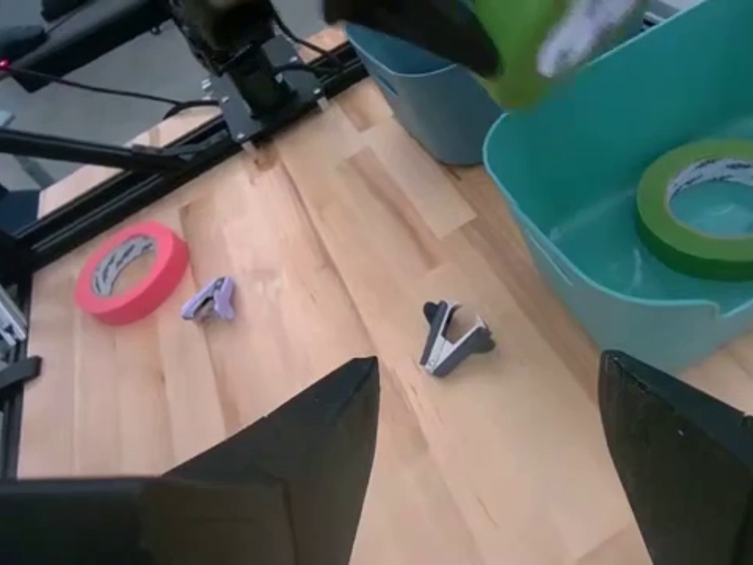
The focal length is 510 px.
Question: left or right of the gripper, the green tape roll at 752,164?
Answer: I'd say right.

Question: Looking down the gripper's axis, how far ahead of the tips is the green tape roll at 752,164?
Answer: It's 28.9 centimetres.

